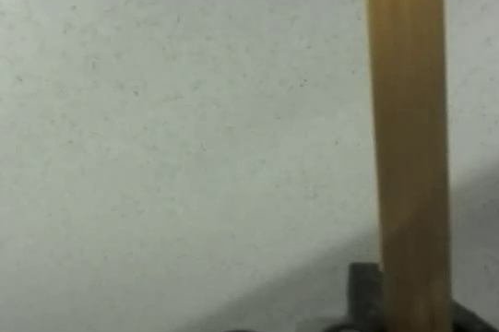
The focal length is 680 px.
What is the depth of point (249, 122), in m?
0.406
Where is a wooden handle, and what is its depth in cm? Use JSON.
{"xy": [421, 253], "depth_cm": 12.2}
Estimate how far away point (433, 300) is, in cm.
12.4
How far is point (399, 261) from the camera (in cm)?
12.3
